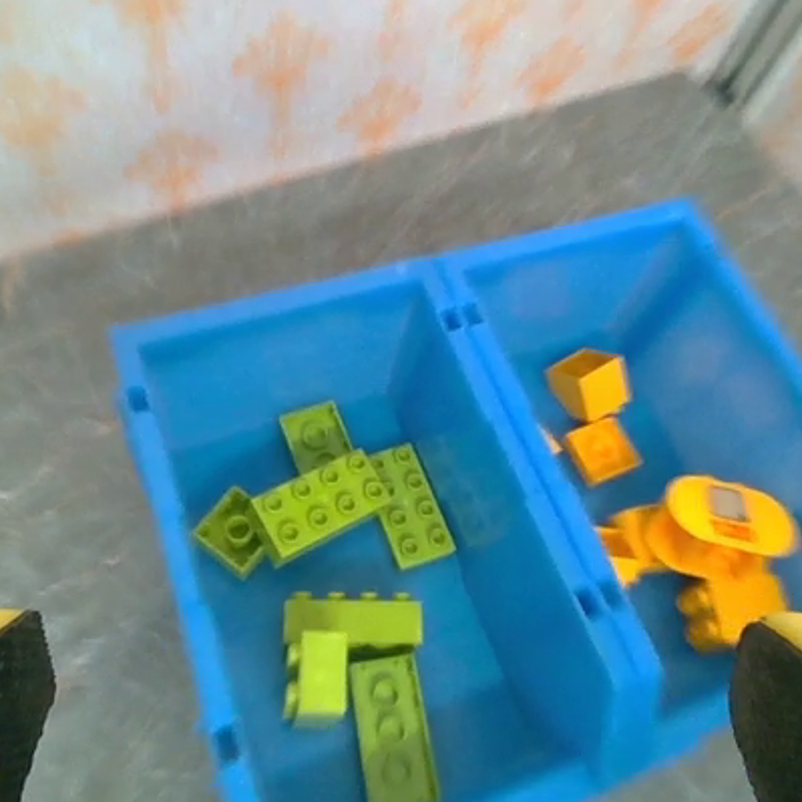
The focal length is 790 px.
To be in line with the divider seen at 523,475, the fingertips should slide 0.055 m right.
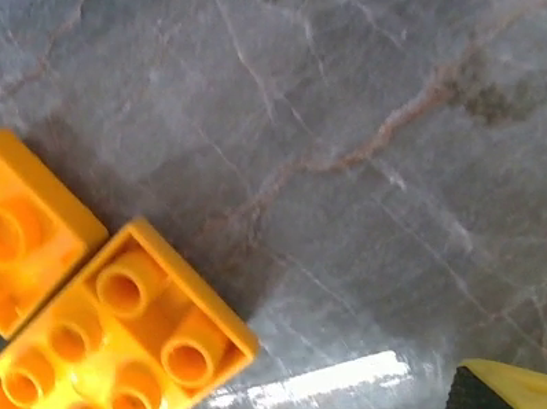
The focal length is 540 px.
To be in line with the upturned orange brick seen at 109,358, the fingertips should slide 0.019 m left.
